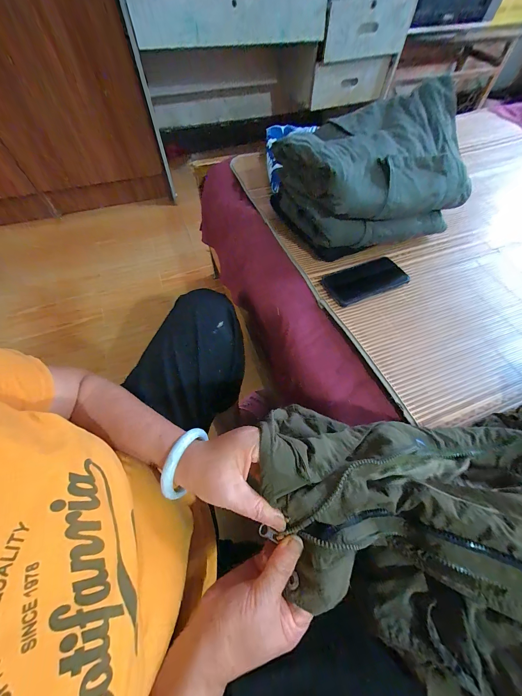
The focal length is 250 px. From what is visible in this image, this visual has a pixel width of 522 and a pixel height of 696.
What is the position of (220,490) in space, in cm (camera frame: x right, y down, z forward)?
(-3.9, 13.5, 23.9)

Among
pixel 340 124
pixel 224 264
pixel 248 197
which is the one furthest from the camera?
pixel 224 264

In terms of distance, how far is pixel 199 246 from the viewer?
1169 millimetres

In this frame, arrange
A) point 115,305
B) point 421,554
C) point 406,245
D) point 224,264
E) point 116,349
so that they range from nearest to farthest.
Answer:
point 421,554 < point 406,245 < point 224,264 < point 116,349 < point 115,305

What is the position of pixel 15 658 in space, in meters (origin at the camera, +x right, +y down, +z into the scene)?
(-0.137, 0.173, 0.141)

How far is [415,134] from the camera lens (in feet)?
1.434

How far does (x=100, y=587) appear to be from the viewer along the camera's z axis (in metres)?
0.177

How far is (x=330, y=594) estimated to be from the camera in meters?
0.214

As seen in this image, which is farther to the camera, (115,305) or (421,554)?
(115,305)

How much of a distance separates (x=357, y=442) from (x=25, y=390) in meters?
0.347

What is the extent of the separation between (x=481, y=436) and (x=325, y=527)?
0.243 meters

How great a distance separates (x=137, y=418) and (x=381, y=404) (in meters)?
0.334

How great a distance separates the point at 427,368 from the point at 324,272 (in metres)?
0.253

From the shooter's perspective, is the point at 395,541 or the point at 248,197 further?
the point at 248,197

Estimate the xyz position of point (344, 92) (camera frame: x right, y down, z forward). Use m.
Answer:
(0.368, -1.123, 1.105)

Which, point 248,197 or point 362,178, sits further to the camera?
point 248,197

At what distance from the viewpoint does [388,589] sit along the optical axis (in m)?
0.254

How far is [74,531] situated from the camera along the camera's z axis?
0.604 feet

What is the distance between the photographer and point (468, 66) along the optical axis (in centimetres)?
133.1

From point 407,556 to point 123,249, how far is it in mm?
1412

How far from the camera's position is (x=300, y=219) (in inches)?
20.35

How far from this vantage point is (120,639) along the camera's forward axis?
0.575ft

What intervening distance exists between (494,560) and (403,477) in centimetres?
9.1
